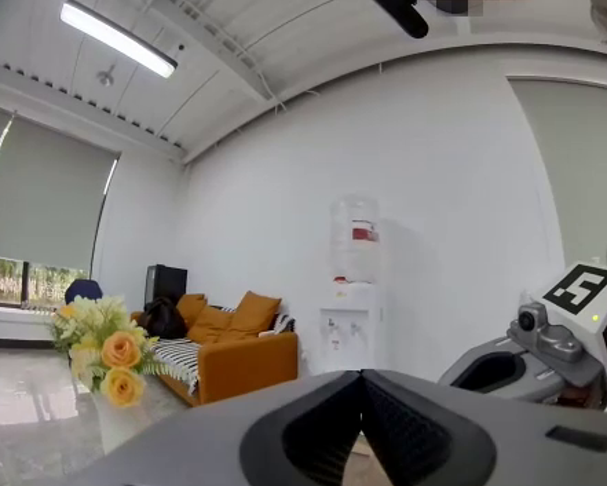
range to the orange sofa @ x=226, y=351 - 101cm
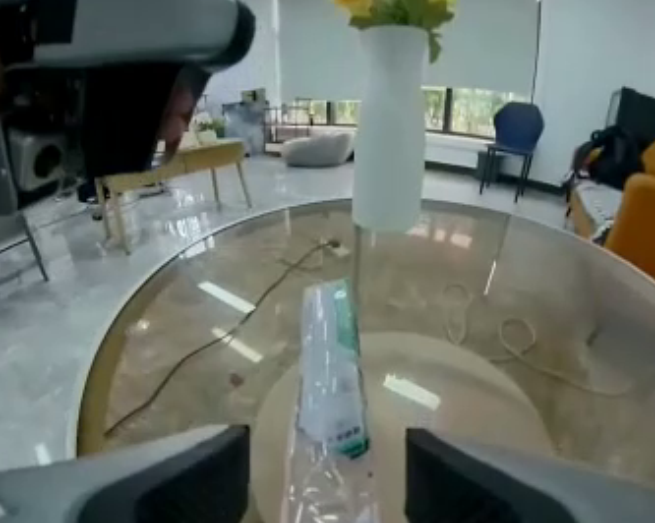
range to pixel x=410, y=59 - 29cm
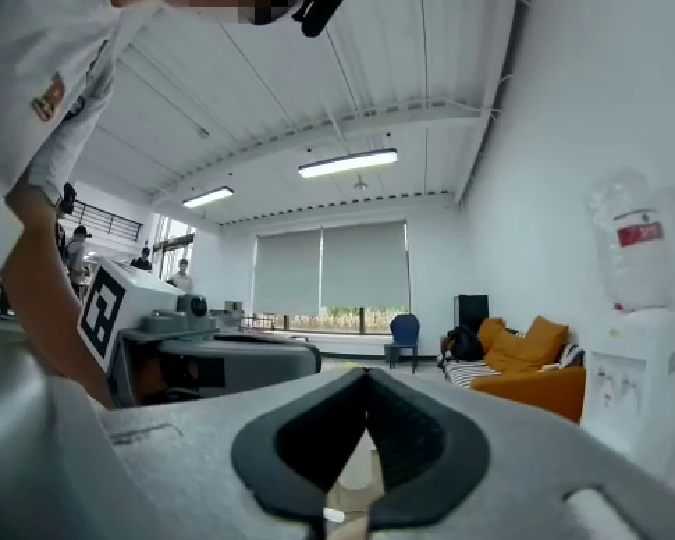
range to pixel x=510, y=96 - 115cm
